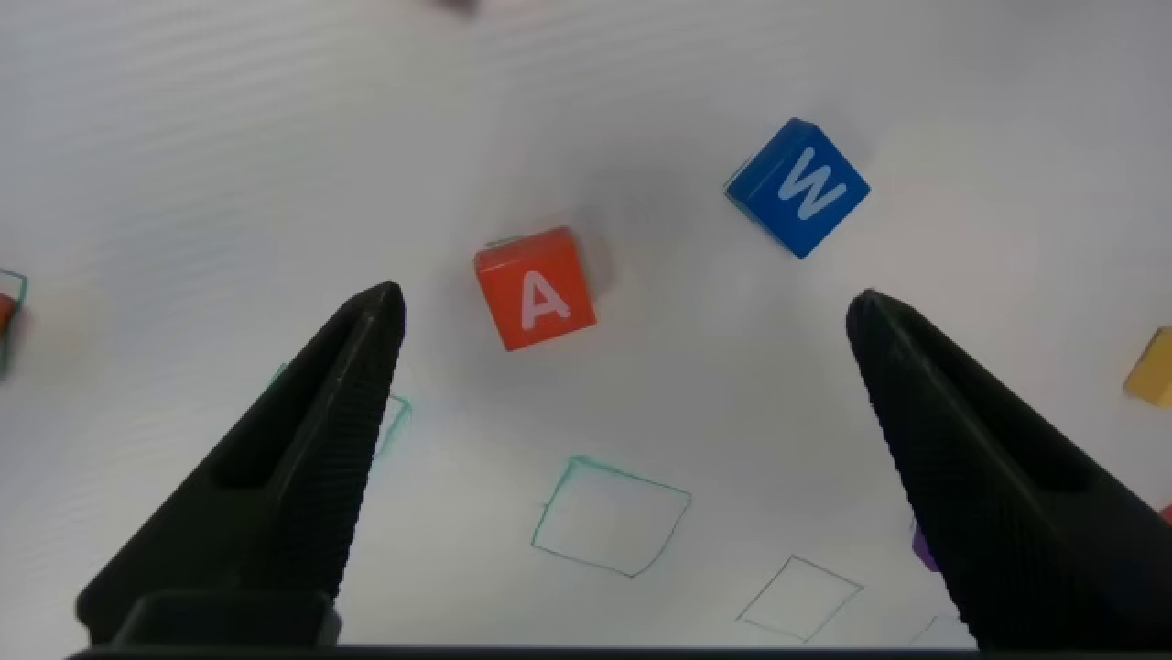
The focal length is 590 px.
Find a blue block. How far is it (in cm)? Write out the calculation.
Position in the image: (799, 186)
Edges: (763, 152), (836, 226)
Apparent span = sqrt((836 - 763)^2 + (226 - 152)^2) = 104 px
Physical span ≈ 3.3 cm
Depth = focal length * physical span / apparent span = 590 * 3.3 / 104 = 18.7 cm
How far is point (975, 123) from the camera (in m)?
0.191
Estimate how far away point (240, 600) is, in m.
0.062
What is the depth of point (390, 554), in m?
0.232
